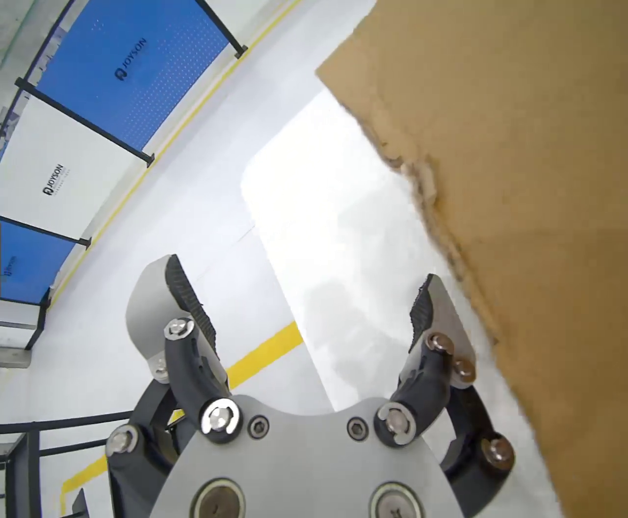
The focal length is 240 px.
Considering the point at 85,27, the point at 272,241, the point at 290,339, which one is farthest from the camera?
the point at 85,27

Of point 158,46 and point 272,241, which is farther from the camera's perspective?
point 158,46

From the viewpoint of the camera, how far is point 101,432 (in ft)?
4.90

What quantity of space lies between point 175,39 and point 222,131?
95.5 centimetres

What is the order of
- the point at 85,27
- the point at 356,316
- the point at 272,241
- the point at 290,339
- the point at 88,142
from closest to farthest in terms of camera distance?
the point at 356,316 < the point at 272,241 < the point at 290,339 < the point at 85,27 < the point at 88,142

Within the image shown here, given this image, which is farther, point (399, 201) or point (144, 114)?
point (144, 114)

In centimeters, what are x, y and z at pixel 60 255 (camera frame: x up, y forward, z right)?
(12.5, 277.0, -307.7)

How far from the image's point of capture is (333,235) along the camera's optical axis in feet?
0.74

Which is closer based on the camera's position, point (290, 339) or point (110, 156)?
point (290, 339)

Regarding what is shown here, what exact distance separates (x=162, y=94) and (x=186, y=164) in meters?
0.81

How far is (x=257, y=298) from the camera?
1.24 m

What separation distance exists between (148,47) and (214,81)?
587 mm

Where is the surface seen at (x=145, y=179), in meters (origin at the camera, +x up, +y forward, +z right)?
(0.891, 2.384, -1.660)

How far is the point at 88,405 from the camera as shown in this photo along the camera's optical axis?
1.76 m

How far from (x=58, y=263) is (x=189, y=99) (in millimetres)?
2664

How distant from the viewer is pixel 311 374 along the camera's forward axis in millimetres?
994

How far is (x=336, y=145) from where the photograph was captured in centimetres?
26.0

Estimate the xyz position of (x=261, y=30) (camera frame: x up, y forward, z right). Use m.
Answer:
(2.187, 2.059, -0.410)

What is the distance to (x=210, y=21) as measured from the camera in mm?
1864

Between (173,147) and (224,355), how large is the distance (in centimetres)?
210.8

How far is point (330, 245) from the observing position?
0.740 ft

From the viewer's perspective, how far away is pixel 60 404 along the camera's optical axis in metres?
2.06

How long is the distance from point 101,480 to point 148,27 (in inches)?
127.27
